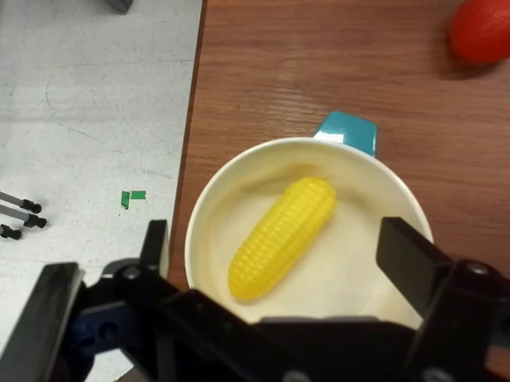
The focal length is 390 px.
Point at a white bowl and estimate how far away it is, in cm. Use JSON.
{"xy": [354, 266], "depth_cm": 24.1}
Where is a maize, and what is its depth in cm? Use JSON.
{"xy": [282, 239], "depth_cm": 23.0}
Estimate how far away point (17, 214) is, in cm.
102.3
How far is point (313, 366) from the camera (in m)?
0.074
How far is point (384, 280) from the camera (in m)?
0.231
